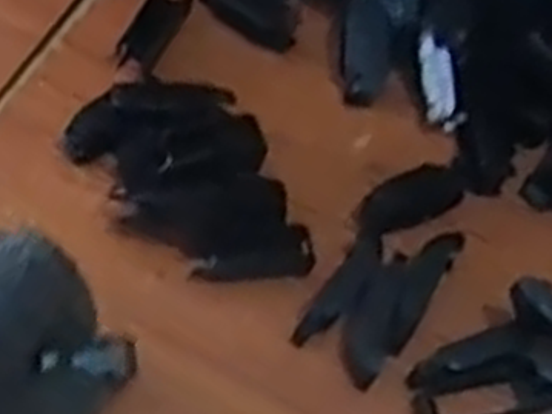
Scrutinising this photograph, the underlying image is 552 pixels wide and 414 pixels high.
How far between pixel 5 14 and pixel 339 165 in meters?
0.16

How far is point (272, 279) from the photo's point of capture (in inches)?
18.43

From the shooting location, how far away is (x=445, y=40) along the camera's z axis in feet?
1.68

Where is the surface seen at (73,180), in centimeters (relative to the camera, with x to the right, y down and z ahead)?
(-8.3, -1.1, 47.9)

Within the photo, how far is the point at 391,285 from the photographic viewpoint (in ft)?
1.52

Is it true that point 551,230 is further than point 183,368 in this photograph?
Yes

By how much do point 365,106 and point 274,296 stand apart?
0.350 feet

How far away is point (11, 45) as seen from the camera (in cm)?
51.1

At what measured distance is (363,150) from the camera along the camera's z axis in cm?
51.7

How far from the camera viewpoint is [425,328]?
471mm

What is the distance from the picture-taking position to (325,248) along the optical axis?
0.47 m

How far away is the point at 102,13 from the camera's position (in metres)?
0.53

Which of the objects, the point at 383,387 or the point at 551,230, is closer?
the point at 383,387

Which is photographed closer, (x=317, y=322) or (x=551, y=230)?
(x=317, y=322)

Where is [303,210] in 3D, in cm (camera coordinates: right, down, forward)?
(1.1, 0.1, 48.2)

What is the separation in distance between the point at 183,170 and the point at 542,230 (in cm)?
15.4

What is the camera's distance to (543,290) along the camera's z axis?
45.7cm

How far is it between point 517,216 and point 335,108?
8.8 cm

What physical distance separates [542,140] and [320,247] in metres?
0.11

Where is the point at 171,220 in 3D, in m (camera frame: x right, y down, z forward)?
(-0.041, 0.005, 0.465)
